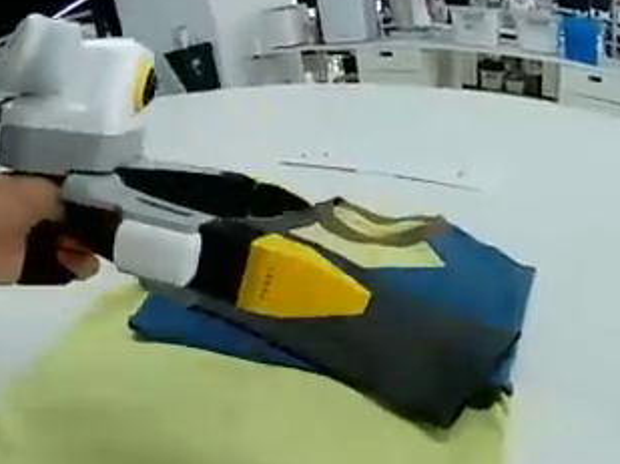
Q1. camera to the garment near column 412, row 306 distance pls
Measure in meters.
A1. 0.313 meters or so.

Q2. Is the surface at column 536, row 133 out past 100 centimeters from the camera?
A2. no

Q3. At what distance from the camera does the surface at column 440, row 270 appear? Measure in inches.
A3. The depth is 13.8 inches.

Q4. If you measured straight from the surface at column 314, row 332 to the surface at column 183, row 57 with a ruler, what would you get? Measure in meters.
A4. Just about 2.715 meters.

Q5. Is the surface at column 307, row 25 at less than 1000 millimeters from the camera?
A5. no

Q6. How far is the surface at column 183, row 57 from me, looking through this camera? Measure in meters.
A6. I'd say 2.564 meters.

